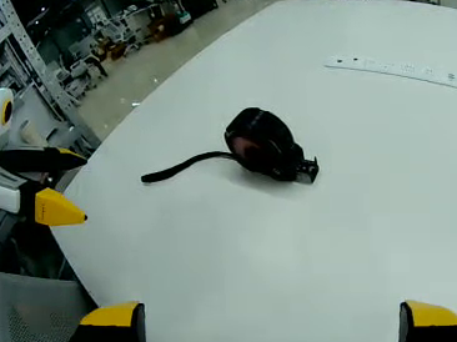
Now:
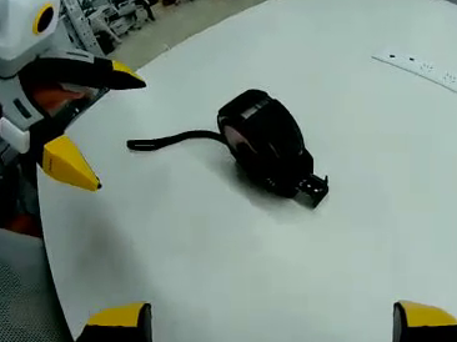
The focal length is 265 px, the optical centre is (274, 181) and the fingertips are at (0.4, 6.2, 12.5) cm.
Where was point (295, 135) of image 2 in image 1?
[286, 133]
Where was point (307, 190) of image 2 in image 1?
[304, 171]
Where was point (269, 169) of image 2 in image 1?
[274, 162]
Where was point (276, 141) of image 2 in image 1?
[276, 139]
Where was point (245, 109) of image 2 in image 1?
[248, 121]
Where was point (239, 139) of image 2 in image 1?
[246, 145]
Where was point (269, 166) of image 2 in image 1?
[273, 160]
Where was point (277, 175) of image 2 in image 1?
[280, 165]
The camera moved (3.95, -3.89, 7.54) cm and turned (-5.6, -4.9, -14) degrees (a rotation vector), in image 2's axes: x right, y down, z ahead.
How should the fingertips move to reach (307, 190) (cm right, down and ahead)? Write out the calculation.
Match in image 1: (304, 171)
Lens distortion: small
Corrected for the turn = (304, 171) rotated by (5.6, 4.9, 14) degrees = (332, 155)
Parallax in y = 155 - 190 = -35 px
Pixels from centre = 155 - 181 = -26 px
Depth = (focal length × move down - pixels from centre × move ahead) / parallax = (265 × (-3.89) - (-26) × 7.54) / (-35) = (-1030.85 - (-196.04)) / (-35) = -834.81 / (-35) = 23.9 cm
Right of the camera = (x - centre x) × depth / focal length = (307 - 274) × 23.9 / 265 = 3.0 cm
Down from the camera = (y - centre y) × depth / focal length = (190 - 181) × 23.9 / 265 = 0.8 cm
From the fingertips = (right, down, depth) - fingertips = (3.0, 0.8, 23.9) - (0.4, 6.2, 12.5) = (2.6, -5.4, 11.4) cm
Between the fingers? no
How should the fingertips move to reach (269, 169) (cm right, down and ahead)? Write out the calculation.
Match in image 1: (274, 162)
Lens distortion: small
Corrected for the turn = (274, 162) rotated by (5.6, 4.9, 14) degrees = (305, 139)
Parallax in x = 305 - 269 = 36 px
Pixels from centre = 305 - 274 = 31 px
Depth = (focal length × move right - pixels from centre × move ahead) / parallax = (265 × 3.95 - 31 × 7.54) / 36 = (1046.75 - 233.74) / 36 = 813.01 / 36 = 22.6 cm
Right of the camera = (x - centre x) × depth / focal length = (269 - 274) × 22.6 / 265 = -0.4 cm
Down from the camera = (y - centre y) × depth / focal length = (169 - 181) × 22.6 / 265 = -1.0 cm
From the fingertips = (right, down, depth) - fingertips = (-0.4, -1.0, 22.6) - (0.4, 6.2, 12.5) = (-0.8, -7.2, 10.1) cm
Between the fingers? no
